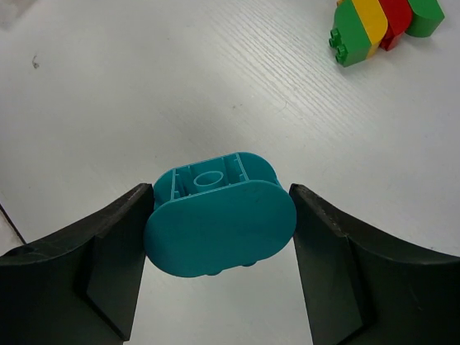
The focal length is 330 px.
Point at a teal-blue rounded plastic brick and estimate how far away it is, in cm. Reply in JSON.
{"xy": [224, 215], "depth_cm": 12.7}
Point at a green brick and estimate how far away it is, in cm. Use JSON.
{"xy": [427, 11], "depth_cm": 25.4}
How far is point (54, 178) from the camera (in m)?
0.353
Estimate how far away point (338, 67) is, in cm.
29.6
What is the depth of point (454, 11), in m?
0.278
